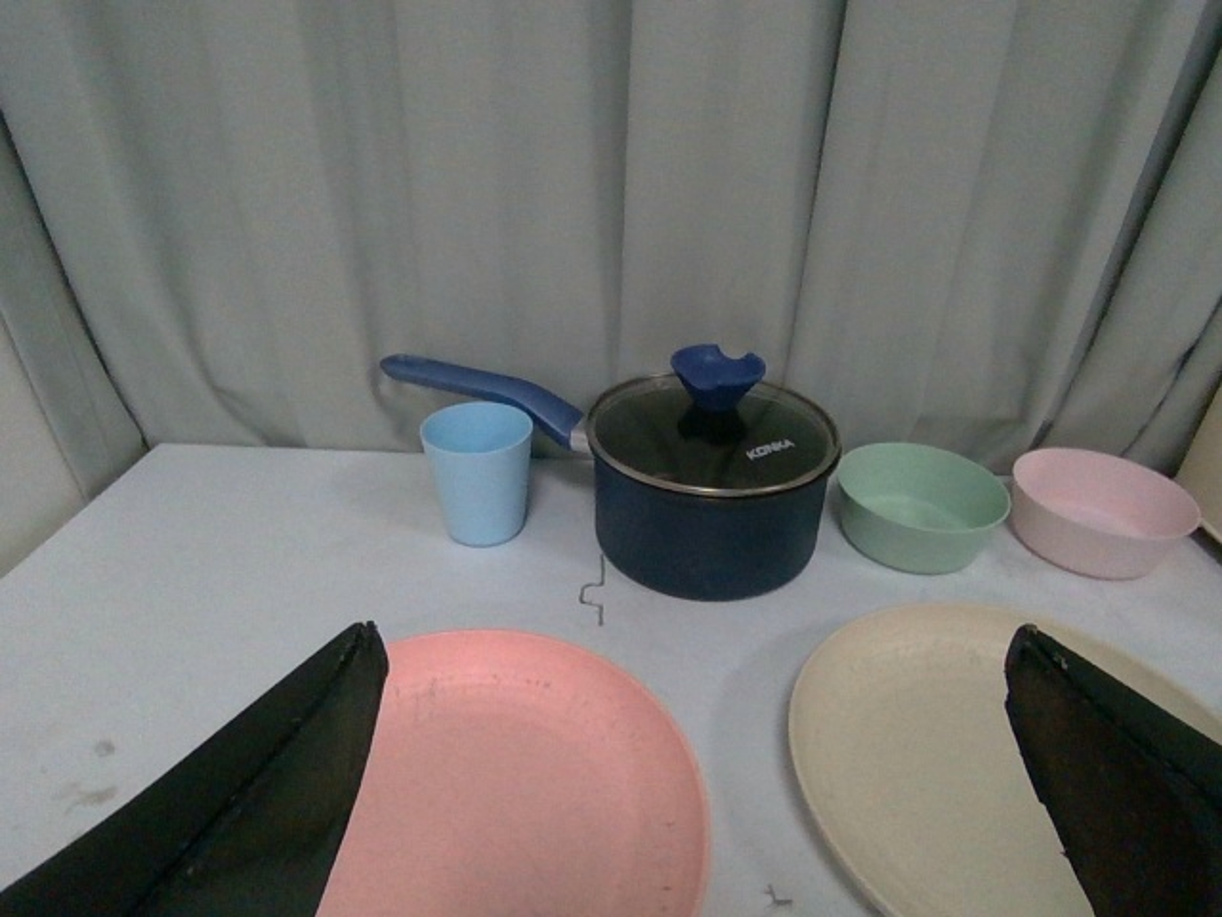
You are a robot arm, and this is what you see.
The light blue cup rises 8.7 centimeters from the table.
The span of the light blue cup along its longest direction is 10.3 centimeters.
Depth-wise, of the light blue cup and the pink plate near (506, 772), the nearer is the pink plate.
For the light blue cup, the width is 6.4 centimeters.
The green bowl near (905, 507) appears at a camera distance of 59.8 centimeters.
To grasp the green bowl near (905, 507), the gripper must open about 11.2 centimeters.
